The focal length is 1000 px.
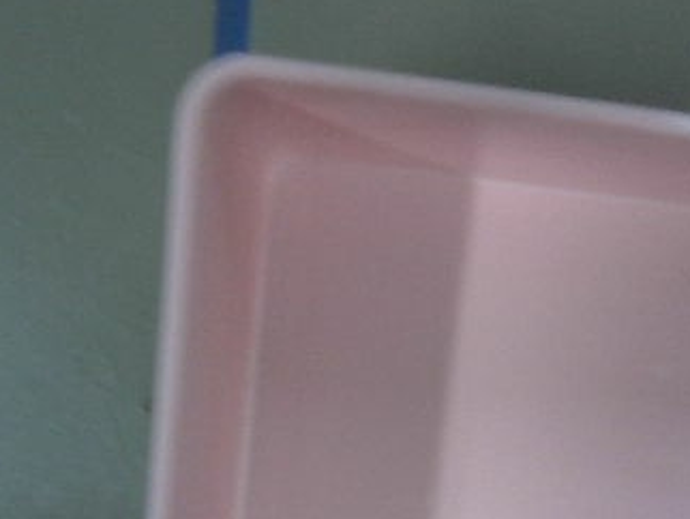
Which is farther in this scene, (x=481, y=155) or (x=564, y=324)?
(x=564, y=324)

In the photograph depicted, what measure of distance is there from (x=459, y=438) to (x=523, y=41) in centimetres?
11.9

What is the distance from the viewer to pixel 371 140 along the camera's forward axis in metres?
0.270

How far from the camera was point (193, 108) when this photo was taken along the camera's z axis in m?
0.195

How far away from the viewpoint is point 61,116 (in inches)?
11.62

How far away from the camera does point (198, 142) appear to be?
0.647 ft

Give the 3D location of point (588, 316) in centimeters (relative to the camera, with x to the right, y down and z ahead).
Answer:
(7.3, 1.7, 29.6)

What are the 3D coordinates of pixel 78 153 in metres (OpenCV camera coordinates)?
(-0.077, -0.030, 0.295)

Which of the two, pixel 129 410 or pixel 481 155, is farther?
pixel 129 410

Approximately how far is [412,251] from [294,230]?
0.035 meters

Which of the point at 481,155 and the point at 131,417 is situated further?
the point at 131,417

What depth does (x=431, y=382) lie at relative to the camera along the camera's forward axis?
11.65 inches

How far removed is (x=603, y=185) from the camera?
28.3cm

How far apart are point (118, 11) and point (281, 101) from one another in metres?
0.092

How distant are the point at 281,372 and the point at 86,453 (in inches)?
2.50

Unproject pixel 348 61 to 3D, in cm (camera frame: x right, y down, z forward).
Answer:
(0.1, -5.7, 29.4)

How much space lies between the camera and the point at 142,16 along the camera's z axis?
0.294 meters

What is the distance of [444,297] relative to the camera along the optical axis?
29.5 cm

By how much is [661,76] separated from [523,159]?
0.214 ft

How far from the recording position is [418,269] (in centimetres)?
29.5

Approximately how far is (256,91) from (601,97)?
5.05 inches
